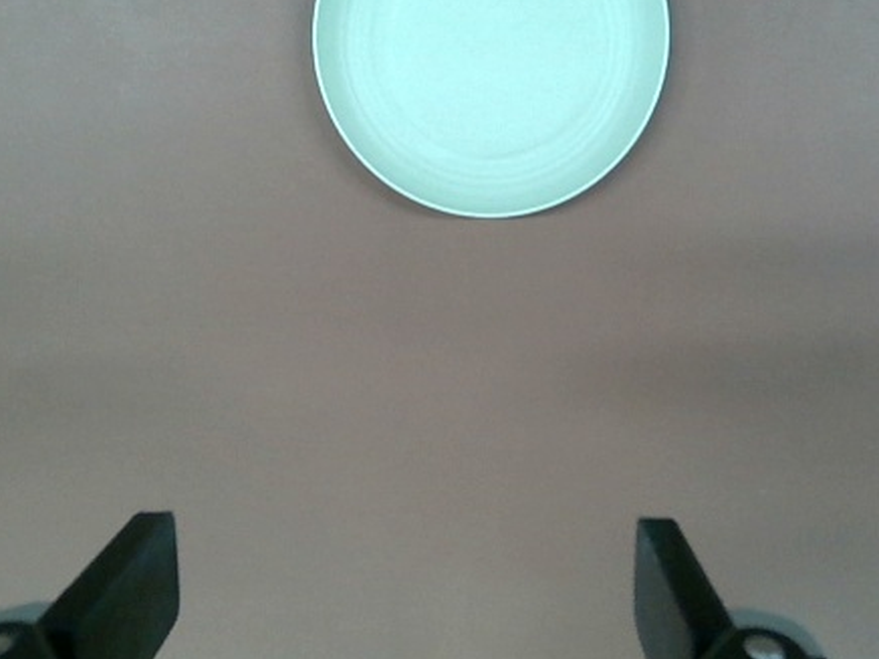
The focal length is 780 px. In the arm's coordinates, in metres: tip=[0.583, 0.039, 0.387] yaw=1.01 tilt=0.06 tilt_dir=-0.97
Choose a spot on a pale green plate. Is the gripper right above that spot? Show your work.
Pale green plate: pixel (492, 21)
Where the gripper would land: (457, 240)
Error right in the image ≈ 0.026 m
Error up in the image ≈ 0.146 m
Image right, in the arm's axes = (cos(yaw), sin(yaw)) = (cos(1.01), sin(1.01)) = (0.532, 0.847)
Image up, in the arm's axes = (-sin(yaw), cos(yaw)) = (-0.847, 0.532)
Move = error right * image right + error up * image up = 0.026 * (0.532, 0.847) + 0.146 * (-0.847, 0.532) = (-0.110, 0.100) m
Goal = tip + move = (0.583, 0.039) + (-0.110, 0.100) = (0.473, 0.139) m
Distance to move = sqrt((-0.110)^2 + 0.100^2) = 0.149 m
Lined up (within 0.02 m)? 0.149 >= 0.02, so no
